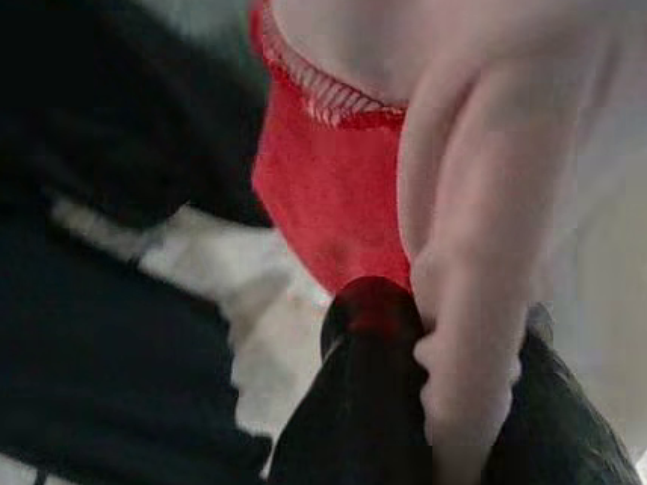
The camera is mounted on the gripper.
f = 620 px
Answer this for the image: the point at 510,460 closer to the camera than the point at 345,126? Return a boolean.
True
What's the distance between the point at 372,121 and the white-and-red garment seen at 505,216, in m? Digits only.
0.039
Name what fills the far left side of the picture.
It is dark, nearly black fabric.
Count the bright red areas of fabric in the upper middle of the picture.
There is one bright red area of fabric.
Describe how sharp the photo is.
The photo is blurry, with soft edges and little fine detail.
